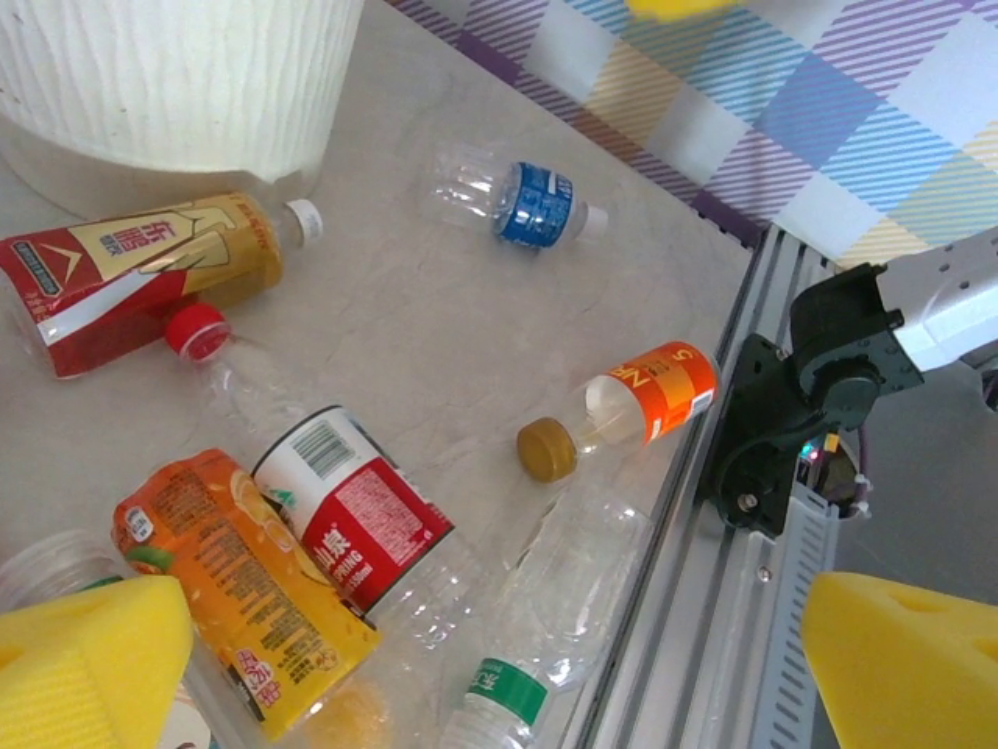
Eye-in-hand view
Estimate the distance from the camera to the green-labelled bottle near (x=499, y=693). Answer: Maybe 287 mm.
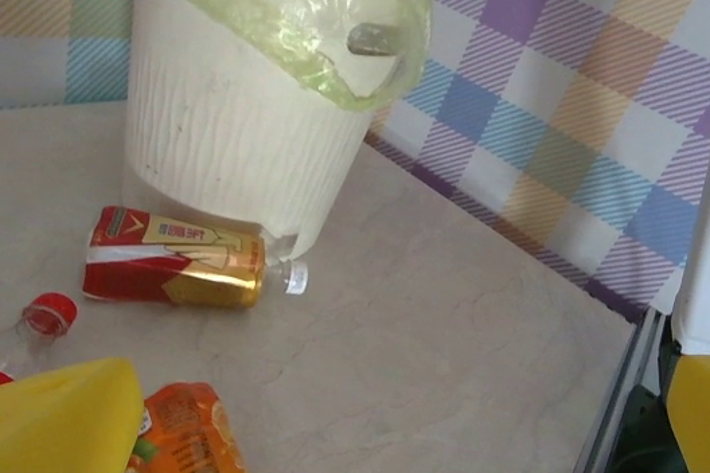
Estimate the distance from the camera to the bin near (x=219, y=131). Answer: Maybe 434 mm.
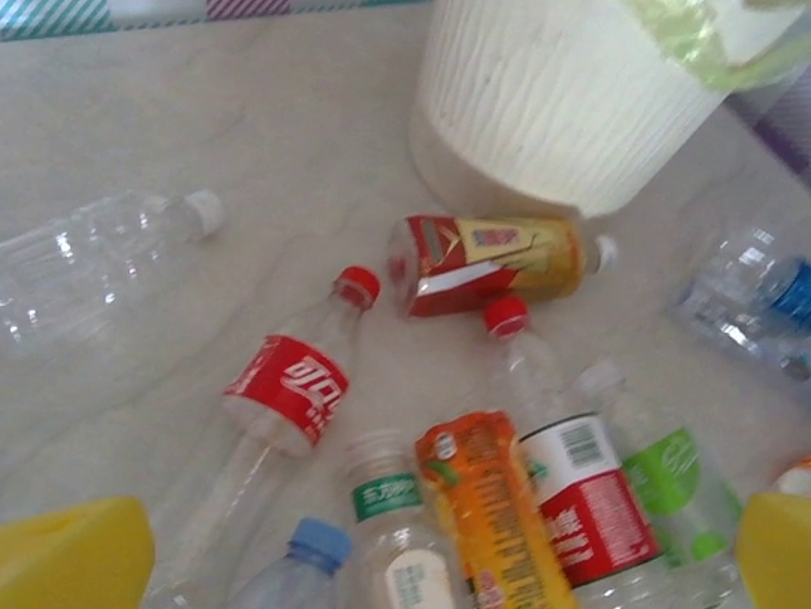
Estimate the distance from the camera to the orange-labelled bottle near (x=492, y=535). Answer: Maybe 319 mm.
